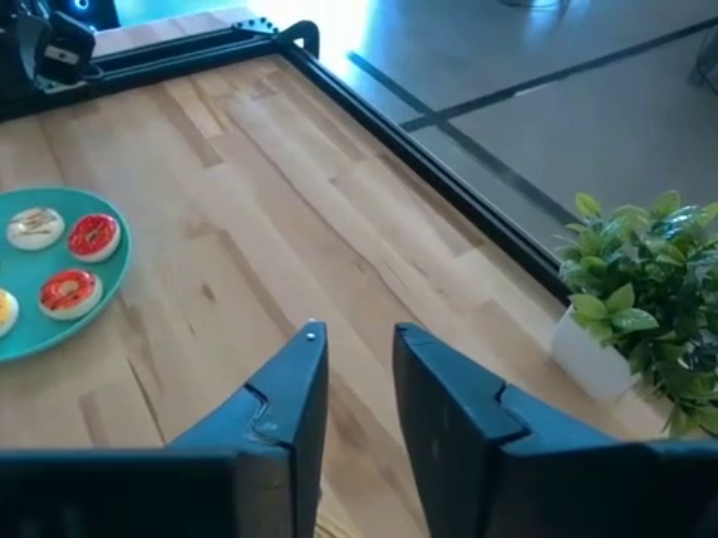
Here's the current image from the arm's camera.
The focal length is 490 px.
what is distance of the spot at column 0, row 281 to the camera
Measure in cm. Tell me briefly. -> It's roughly 41.0 cm from the lens.
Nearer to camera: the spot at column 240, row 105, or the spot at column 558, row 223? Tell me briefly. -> I'd say the spot at column 240, row 105.
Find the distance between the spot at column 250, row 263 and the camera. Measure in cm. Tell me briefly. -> Close to 46.5 cm.
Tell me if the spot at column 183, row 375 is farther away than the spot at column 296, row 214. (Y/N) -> N
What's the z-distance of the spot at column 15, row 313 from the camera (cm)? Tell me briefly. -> It's about 38.4 cm away.
